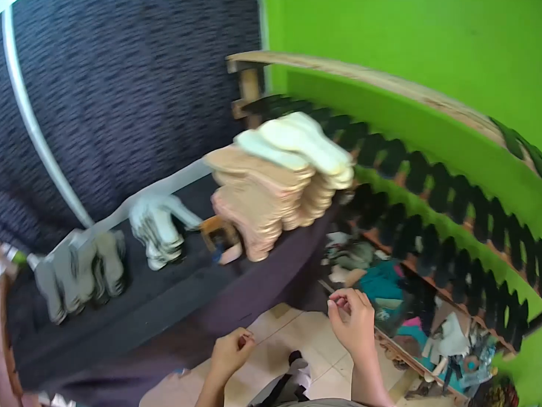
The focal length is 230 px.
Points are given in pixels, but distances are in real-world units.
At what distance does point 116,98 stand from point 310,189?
75.0 centimetres

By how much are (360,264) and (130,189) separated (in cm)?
100.3

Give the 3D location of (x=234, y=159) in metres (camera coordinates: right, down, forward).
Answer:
(-0.092, -0.111, 0.561)

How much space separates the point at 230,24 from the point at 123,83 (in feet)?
1.663

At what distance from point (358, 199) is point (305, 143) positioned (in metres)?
0.390

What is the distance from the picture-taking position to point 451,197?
458 mm

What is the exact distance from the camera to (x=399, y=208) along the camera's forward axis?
2.663 feet

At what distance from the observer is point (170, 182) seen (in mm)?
917

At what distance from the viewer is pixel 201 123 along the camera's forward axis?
3.056 feet

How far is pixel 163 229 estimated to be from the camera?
0.612 m

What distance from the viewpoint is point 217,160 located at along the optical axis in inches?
22.45

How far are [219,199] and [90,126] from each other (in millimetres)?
566

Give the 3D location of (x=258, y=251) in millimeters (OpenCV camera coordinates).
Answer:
(-34, 128, 604)

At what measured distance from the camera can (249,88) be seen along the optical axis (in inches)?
36.90

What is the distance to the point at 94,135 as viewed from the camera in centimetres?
62.7

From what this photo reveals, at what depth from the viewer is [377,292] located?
748mm

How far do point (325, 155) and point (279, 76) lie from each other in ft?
2.657

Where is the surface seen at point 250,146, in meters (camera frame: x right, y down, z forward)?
(-0.052, -0.147, 0.577)
